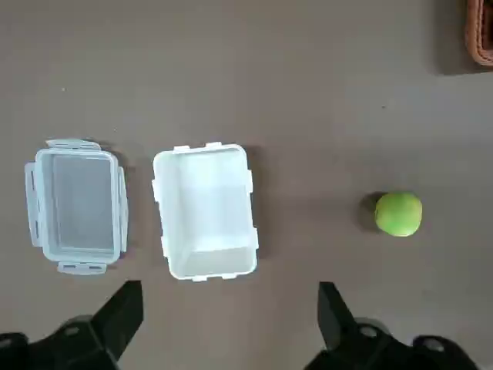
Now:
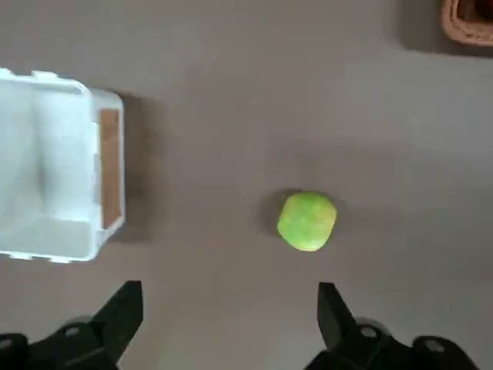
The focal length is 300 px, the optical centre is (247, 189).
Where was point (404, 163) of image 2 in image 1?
[459, 155]
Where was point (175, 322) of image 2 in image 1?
[301, 318]
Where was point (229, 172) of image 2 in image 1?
[328, 188]
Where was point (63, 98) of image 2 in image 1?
[197, 158]
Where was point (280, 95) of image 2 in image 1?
[358, 125]
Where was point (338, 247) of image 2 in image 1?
[421, 230]
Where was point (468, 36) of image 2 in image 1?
[491, 59]
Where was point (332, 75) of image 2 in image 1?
[393, 103]
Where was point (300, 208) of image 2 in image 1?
[394, 204]
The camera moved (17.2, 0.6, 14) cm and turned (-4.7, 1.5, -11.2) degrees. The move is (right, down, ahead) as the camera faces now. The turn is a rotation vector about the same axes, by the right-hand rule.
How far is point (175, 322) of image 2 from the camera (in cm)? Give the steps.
In image 1: (301, 318)
Lens distortion: small
With the camera's turn undone = (301, 318) rotated by (4.7, -1.5, 11.2) degrees = (269, 296)
Shift in x = 269 - 175 = 94 px
Pixels from centre = 269 - 247 = 22 px
Depth = (focal length * move right - pixels from centre * move ahead) / shift = (300 * 17.2 - 22 * 14) / 94 = (5160 - 308) / 94 = 4852 / 94 = 51.6 cm
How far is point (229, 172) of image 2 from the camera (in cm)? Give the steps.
In image 1: (328, 188)
Lens distortion: small
With the camera's turn undone = (328, 188) rotated by (4.7, -1.5, 11.2) degrees = (321, 179)
Shift in x = 321 - 229 = 92 px
Pixels from centre = 321 - 247 = 74 px
Depth = (focal length * move right - pixels from centre * move ahead) / shift = (300 * 17.2 - 74 * 14) / 92 = (5160 - 1036) / 92 = 4124 / 92 = 44.8 cm
